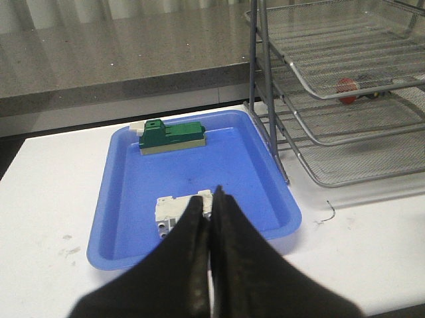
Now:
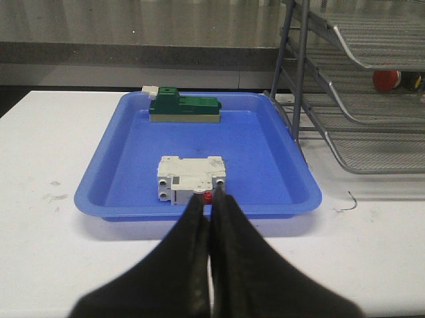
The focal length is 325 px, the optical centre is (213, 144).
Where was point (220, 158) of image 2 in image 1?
[209, 191]
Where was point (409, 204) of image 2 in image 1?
[381, 205]
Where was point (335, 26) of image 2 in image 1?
[291, 62]
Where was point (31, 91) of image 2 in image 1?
[26, 140]
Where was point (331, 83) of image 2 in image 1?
[295, 112]
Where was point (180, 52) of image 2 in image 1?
[159, 80]
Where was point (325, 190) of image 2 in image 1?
[307, 203]
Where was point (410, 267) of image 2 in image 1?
[382, 270]
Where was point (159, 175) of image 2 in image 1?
[157, 219]
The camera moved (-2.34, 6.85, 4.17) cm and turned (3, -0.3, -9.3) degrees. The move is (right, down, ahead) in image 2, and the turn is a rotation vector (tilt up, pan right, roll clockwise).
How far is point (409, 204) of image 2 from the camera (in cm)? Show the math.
In image 1: (381, 205)
Lens distortion: small
Without the rotation = (381, 205) rotated by (-3, 0.3, 9.3) degrees = (372, 250)
Shift in y = 250 - 204 = 46 px
Pixels from centre = 250 - 144 = 106 px
Depth = (focal length × move down - pixels from centre × move ahead) / shift = (325 × 6.85 - 106 × 4.17) / 46 = (2226.25 - 442.02) / 46 = 1784.23 / 46 = 38.8 cm
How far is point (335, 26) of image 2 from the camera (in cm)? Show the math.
In image 1: (291, 62)
Lens distortion: small
Without the rotation = (291, 62) rotated by (-3, 0.3, 9.3) degrees = (303, 93)
Shift in y = 93 - 26 = 67 px
Pixels from centre = 93 - 144 = -51 px
Depth = (focal length × move down - pixels from centre × move ahead) / shift = (325 × 6.85 - (-51) × 4.17) / 67 = (2226.25 - (-212.67)) / 67 = 2438.92 / 67 = 36.4 cm
